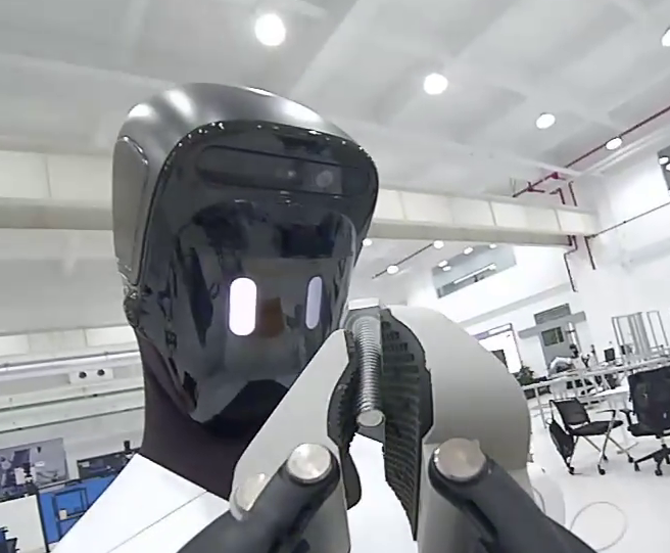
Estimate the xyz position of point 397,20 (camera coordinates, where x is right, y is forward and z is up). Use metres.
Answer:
(0.435, 3.794, 1.855)

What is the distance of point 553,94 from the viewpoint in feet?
15.352

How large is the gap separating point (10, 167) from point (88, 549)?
173.36 inches

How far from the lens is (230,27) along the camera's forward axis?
3.613 metres

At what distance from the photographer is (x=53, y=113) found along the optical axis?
13.063 feet

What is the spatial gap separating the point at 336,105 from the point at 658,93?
332.5 centimetres

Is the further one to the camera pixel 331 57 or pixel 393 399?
pixel 331 57

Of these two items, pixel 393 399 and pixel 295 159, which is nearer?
pixel 393 399

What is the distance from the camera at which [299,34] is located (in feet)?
12.323

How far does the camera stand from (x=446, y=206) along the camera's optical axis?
5907mm

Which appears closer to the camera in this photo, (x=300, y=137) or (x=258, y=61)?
(x=300, y=137)

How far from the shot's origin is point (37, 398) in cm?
569.1

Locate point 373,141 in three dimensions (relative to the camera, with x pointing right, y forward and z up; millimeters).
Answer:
(338, 5104, 1322)

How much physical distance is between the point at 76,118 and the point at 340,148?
4.309m

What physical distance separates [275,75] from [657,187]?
4688 millimetres

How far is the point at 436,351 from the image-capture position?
0.105 meters

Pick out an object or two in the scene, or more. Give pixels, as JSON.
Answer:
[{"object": "threaded metal bolt", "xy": [367, 384]}]

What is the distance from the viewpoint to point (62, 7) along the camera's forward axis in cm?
328.5
